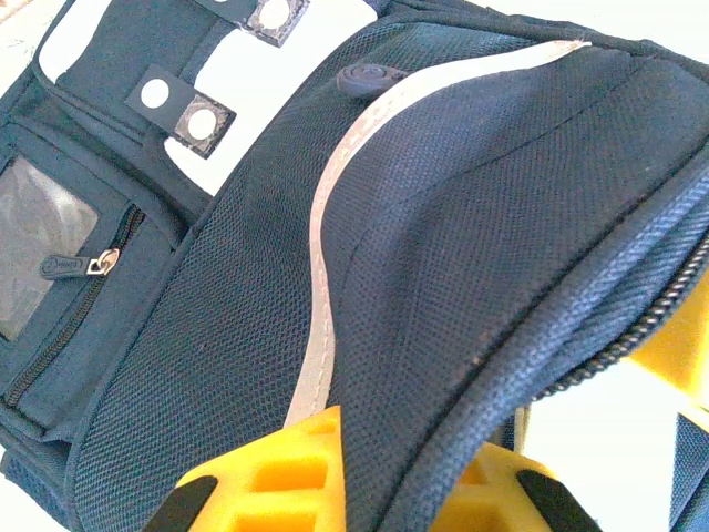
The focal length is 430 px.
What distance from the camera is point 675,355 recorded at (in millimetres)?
85

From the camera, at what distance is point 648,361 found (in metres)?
0.088

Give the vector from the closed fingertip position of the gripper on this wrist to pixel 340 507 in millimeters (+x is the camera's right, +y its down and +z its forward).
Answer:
(-4, -3, -38)

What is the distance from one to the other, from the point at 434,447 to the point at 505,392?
11mm

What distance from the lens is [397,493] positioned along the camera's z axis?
0.189ft

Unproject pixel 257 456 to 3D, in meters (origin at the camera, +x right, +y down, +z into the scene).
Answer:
(-0.016, 0.030, 0.069)

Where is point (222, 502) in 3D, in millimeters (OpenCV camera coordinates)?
(-18, 31, 57)

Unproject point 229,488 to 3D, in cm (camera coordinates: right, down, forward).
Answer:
(-1.8, 3.1, 6.0)

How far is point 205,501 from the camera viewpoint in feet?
0.187

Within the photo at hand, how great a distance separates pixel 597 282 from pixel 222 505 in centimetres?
5.8

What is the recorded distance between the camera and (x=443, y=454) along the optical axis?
5.3 centimetres

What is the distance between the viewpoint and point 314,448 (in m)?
0.071

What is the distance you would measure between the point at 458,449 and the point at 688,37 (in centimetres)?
39.7

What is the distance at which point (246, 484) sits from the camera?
0.201ft

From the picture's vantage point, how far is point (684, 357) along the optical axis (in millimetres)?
84

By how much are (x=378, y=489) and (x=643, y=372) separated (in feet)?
0.214

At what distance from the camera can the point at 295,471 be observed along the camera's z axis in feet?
0.231
